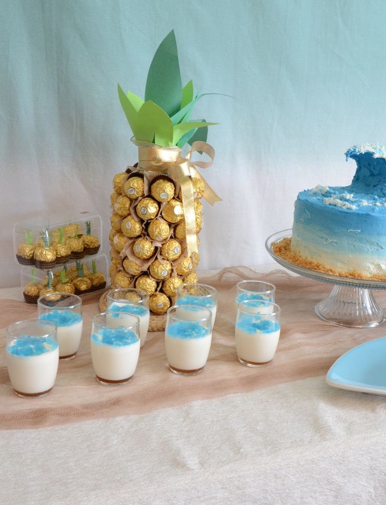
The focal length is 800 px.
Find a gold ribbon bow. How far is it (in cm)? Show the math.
Location: (182, 176)
Edge pixels: (166, 147), (197, 251)
Span in pixels = sqrt((197 - 166)**2 + (251 - 147)**2) = 109 px
True span ~ 14.1 cm
Distance from the camera = focal length * true span / span in pixels = 800 * 14.1 / 109 = 103.5 cm
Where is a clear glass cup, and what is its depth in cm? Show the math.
Location: (32, 357)
Edge pixels: (32, 319), (32, 397)
Span in pixels = 397 - 319 = 78 px
True span ~ 8.5 cm
Distance from the camera = focal length * true span / span in pixels = 800 * 8.5 / 78 = 87.2 cm
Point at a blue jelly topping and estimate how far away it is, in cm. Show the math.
Location: (31, 346)
Edge pixels: (7, 348), (57, 344)
Span in pixels = sqrt((57 - 7)**2 + (348 - 344)**2) = 50 px
True span ~ 5.6 cm
Distance from the camera = focal length * true span / span in pixels = 800 * 5.6 / 50 = 89.6 cm
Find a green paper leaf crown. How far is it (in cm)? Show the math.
Location: (164, 103)
Edge pixels: (166, 35), (167, 146)
Span in pixels = sqrt((167 - 166)**2 + (146 - 35)**2) = 111 px
True span ~ 14.4 cm
Distance from the camera = focal length * true span / span in pixels = 800 * 14.4 / 111 = 103.8 cm
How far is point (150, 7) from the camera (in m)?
1.168
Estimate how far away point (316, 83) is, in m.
1.325
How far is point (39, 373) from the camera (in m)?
0.881
